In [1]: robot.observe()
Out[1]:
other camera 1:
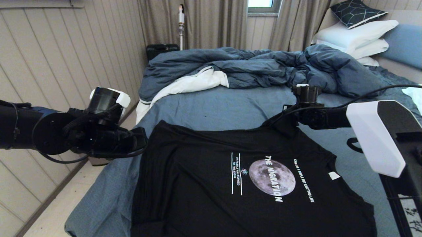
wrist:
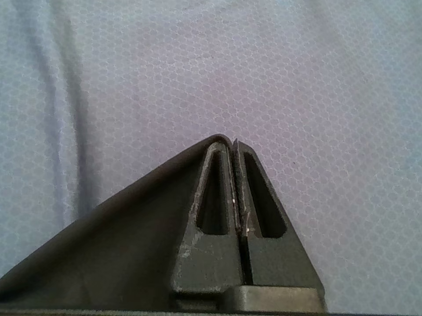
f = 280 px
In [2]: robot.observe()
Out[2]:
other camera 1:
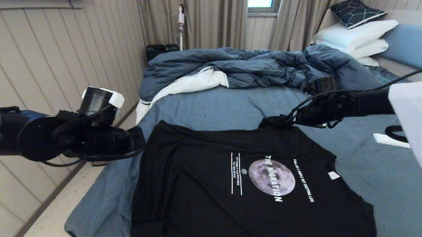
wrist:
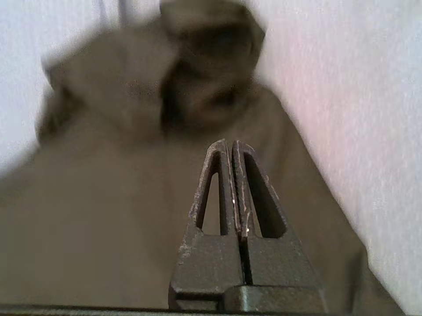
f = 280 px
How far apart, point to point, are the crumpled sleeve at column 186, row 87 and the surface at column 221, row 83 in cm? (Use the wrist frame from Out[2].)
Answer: 2
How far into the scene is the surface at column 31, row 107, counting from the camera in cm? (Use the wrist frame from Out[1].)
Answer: 20
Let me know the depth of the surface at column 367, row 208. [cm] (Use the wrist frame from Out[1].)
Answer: 19
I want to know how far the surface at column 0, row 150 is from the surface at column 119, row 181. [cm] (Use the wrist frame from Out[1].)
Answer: 8
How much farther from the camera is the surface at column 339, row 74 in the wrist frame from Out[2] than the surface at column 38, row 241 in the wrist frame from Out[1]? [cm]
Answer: 4
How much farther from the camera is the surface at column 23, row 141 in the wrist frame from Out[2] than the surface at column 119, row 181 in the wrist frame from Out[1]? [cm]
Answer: 3
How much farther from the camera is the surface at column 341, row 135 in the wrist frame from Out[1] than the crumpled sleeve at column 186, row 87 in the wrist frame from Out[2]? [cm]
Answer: 3
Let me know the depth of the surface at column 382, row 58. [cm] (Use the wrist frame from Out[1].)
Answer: 24
